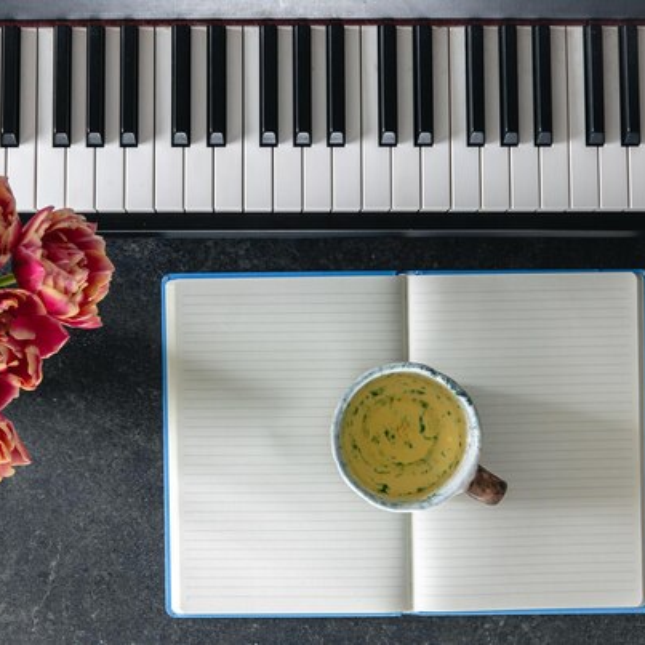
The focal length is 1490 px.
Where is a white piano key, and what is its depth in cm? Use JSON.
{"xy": [319, 132], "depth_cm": 104.8}
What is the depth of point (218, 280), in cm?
111.3
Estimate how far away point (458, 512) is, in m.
1.116
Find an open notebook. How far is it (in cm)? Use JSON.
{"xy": [461, 544], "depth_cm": 111.7}
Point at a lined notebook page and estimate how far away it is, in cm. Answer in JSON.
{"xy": [536, 442], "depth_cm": 111.7}
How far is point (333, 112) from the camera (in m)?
1.040
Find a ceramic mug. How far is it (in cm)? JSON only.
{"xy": [410, 440], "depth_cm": 104.0}
